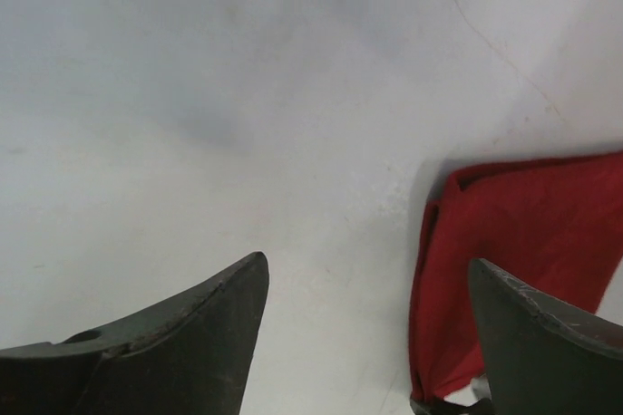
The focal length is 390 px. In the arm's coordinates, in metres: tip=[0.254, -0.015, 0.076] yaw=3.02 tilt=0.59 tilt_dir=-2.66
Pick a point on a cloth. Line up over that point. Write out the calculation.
Cloth: at (540, 217)
Where the gripper would land: (300, 191)
Error right in the image: about 0.181 m
Error up in the image: about -0.063 m
Image right, in the arm's axes = (cos(yaw), sin(yaw)) = (cos(3.02), sin(3.02)) = (-0.993, 0.121)
Image up, in the arm's axes = (-sin(yaw), cos(yaw)) = (-0.121, -0.993)
Move = error right * image right + error up * image up = 0.181 * (-0.993, 0.121) + (-0.063) * (-0.121, -0.993) = (-0.172, 0.084) m
Target = tip + move = (0.254, -0.015) + (-0.172, 0.084) = (0.082, 0.069) m
Distance to move = sqrt((-0.172)^2 + 0.084^2) = 0.191 m
Lined up to begin with (within 0.02 m)? 0.191 >= 0.02, so no
